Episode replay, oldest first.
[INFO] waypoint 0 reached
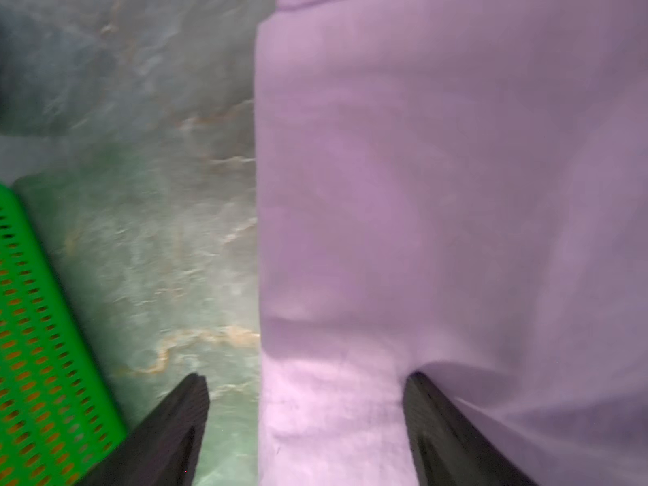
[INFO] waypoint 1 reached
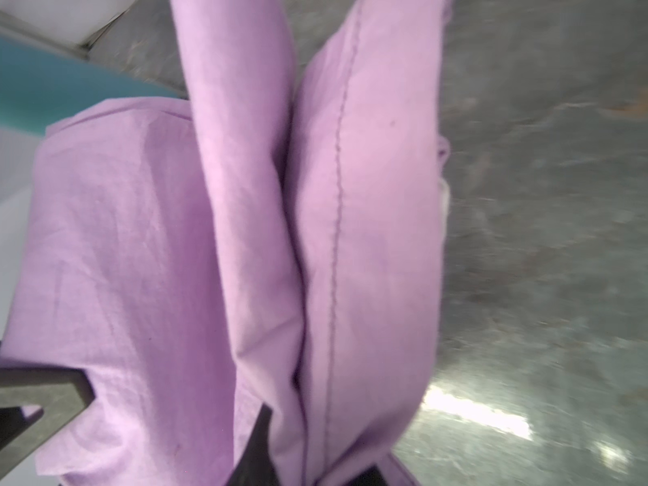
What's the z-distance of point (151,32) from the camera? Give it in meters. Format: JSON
{"answer_m": 0.386}
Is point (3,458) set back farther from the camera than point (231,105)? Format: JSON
{"answer": true}
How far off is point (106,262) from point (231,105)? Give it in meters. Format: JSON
{"answer_m": 0.096}
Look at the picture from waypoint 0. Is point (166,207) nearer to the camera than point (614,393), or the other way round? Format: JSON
{"answer": "point (614,393)"}
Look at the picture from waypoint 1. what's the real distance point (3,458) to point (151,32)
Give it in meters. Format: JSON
{"answer_m": 0.496}
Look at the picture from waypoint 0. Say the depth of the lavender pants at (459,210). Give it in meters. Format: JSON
{"answer_m": 0.089}
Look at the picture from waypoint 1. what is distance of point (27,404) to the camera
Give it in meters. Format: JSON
{"answer_m": 0.098}
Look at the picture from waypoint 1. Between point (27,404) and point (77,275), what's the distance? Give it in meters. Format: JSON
{"answer_m": 0.050}
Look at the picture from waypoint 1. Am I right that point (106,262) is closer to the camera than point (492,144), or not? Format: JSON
{"answer": true}
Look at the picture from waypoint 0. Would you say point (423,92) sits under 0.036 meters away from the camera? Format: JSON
{"answer": false}
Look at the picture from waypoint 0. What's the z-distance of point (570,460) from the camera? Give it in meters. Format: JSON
{"answer_m": 0.093}
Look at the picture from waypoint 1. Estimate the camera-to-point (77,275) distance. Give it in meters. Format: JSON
{"answer_m": 0.106}
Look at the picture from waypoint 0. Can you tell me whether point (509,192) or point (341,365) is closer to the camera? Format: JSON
{"answer": "point (509,192)"}
